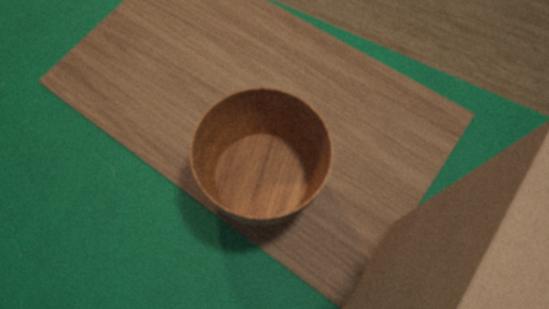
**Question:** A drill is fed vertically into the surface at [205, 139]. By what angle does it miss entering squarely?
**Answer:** About 83 deg

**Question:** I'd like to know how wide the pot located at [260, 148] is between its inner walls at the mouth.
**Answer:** About 11.8 centimeters

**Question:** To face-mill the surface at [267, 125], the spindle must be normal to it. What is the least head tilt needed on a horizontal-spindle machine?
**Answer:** About 18 deg

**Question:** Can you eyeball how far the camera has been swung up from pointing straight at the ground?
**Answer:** About 23 deg

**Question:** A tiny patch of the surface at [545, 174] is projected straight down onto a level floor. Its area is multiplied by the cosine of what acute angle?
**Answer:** About 0 deg

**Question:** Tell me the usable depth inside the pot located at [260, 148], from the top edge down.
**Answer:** About 6.9 centimeters

